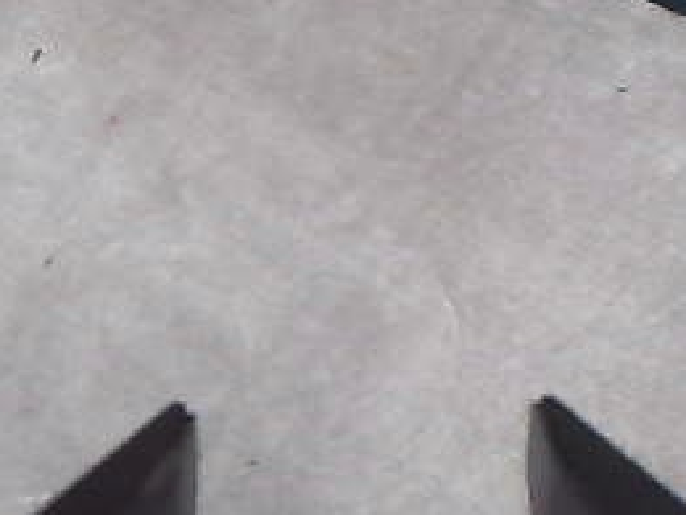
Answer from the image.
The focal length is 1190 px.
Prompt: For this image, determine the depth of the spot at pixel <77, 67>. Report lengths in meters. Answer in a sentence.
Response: Relative to the camera, the spot at pixel <77, 67> sits at a depth of 0.394m.

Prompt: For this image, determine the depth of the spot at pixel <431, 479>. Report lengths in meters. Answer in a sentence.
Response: Relative to the camera, the spot at pixel <431, 479> sits at a depth of 0.309m.

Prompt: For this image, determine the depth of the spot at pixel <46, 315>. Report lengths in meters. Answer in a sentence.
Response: Relative to the camera, the spot at pixel <46, 315> sits at a depth of 0.364m.

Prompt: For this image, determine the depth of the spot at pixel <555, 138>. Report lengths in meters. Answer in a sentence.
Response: Relative to the camera, the spot at pixel <555, 138> sits at a depth of 0.329m.

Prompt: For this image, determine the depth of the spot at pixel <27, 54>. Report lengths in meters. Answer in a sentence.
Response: Relative to the camera, the spot at pixel <27, 54> sits at a depth of 0.403m.

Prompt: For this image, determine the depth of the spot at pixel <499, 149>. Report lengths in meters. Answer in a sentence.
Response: Relative to the camera, the spot at pixel <499, 149> sits at a depth of 0.333m.

